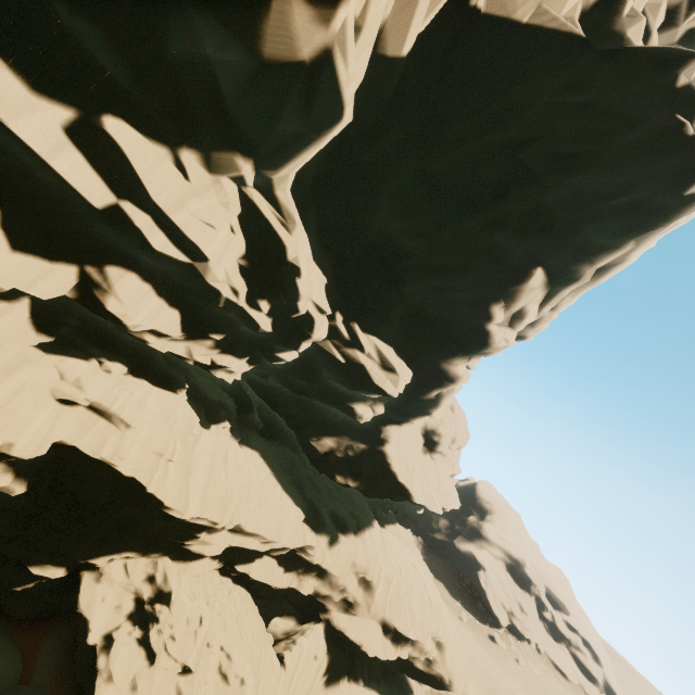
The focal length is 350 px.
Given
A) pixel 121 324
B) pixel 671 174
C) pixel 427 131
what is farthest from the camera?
pixel 671 174

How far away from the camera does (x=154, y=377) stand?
14.4 meters

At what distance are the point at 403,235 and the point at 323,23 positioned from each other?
46.8 feet

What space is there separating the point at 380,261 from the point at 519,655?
6781 centimetres

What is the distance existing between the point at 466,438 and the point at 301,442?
56.4 feet

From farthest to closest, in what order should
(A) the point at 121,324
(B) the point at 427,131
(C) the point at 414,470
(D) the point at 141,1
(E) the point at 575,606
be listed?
1. (E) the point at 575,606
2. (C) the point at 414,470
3. (B) the point at 427,131
4. (A) the point at 121,324
5. (D) the point at 141,1

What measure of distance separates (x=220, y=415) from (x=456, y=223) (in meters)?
16.6

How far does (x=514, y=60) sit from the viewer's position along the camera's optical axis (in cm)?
1400

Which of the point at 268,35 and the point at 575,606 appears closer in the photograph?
the point at 268,35

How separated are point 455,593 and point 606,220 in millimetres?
64511

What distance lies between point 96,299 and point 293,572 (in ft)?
63.3

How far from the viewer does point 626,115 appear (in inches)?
614

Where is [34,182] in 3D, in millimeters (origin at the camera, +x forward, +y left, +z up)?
(7094, 6395, 3358)

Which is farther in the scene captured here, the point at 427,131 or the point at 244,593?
the point at 244,593

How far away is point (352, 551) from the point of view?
2400cm

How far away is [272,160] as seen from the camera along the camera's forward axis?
950 centimetres

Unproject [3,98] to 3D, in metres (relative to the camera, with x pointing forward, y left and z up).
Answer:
(5.39, 5.33, 3.87)

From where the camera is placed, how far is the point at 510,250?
20062 millimetres

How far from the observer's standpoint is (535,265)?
20.6 meters

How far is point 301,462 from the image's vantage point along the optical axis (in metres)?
31.1

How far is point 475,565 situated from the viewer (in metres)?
64.8

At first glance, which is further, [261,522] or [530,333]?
[530,333]

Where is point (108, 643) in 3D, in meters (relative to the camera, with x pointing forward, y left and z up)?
(11.59, 7.98, -9.87)
